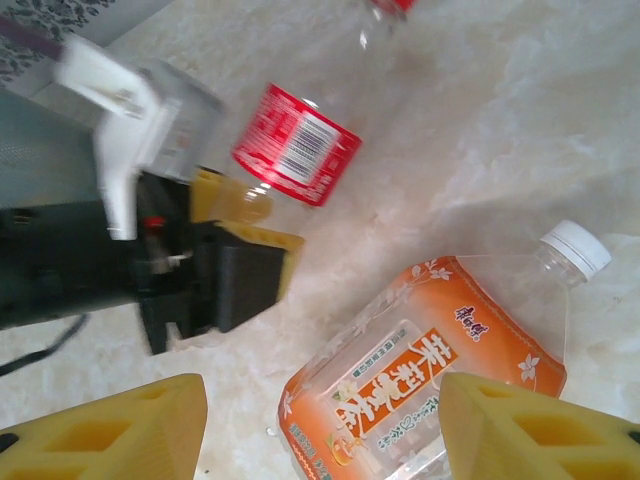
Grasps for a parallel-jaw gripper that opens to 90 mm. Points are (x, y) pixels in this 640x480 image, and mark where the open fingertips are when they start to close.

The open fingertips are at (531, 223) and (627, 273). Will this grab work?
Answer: Yes

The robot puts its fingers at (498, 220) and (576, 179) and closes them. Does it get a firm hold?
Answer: No

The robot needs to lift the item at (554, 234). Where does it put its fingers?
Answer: [[535, 272], [614, 232]]

